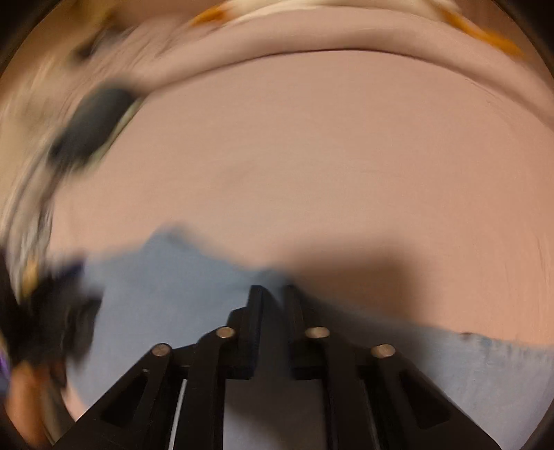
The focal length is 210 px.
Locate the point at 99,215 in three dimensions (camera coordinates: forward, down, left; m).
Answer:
(0.185, -0.023, 0.204)

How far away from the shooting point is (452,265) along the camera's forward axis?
0.264 feet

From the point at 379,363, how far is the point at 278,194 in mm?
102

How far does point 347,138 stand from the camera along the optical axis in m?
0.132

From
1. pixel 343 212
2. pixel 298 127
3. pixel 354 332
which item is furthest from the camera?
pixel 298 127

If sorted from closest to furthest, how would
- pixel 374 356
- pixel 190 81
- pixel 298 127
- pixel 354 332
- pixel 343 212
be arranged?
pixel 374 356, pixel 354 332, pixel 343 212, pixel 298 127, pixel 190 81

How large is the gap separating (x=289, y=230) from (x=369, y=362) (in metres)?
0.076

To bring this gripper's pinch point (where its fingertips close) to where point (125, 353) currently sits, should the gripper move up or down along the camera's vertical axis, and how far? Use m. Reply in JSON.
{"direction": "down", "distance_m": 0.051}

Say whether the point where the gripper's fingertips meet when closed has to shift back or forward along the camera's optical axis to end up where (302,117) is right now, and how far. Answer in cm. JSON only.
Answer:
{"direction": "forward", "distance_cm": 2.5}

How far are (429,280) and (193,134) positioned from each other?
227 mm

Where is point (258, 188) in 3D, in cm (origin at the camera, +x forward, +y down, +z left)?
(13.2, -3.0, 1.1)

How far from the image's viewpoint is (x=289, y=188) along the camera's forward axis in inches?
4.93

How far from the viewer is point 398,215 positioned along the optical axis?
100 mm

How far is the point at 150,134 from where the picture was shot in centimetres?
22.7

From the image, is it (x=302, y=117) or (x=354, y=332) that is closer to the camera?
(x=354, y=332)

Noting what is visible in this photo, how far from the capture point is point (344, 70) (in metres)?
0.180

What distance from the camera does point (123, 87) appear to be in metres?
0.260

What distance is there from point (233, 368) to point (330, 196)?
97 millimetres

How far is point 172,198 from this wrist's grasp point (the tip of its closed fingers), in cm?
10.9

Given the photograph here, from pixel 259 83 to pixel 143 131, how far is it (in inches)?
7.16

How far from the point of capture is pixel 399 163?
0.372ft

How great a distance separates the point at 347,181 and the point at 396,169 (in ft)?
0.111

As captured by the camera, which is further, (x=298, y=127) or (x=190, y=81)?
(x=190, y=81)

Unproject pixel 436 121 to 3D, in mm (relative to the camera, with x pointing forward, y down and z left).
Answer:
(120, -94, -132)

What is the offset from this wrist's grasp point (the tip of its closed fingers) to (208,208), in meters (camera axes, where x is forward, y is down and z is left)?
(0.008, -0.055, 0.046)

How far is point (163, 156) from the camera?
0.188 m

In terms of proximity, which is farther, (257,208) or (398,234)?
(257,208)
